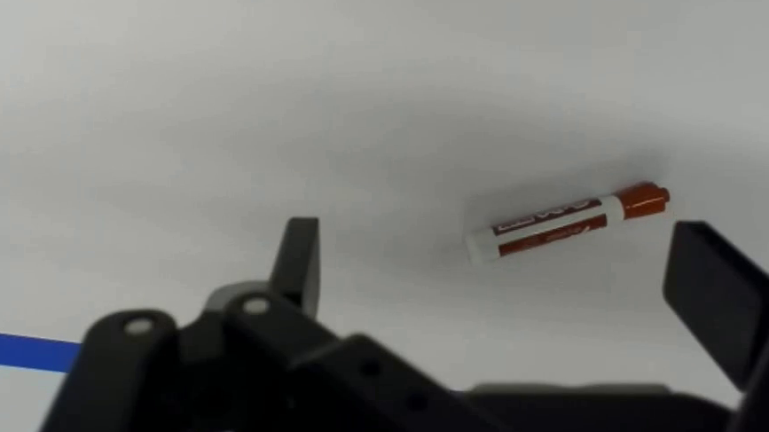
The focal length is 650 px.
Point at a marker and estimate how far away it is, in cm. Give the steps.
Pixel: (539, 229)
Edge pixels: (468, 249), (668, 192)
Apparent size = √((668 − 468)² + (249 − 192)²) = 208 px
True size ≈ 12.1 cm
Distance = focal length × true size / apparent size = 650 × 12.1 / 208 = 37.8 cm
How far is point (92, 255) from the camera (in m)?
0.38
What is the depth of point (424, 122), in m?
0.36
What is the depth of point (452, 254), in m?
0.39
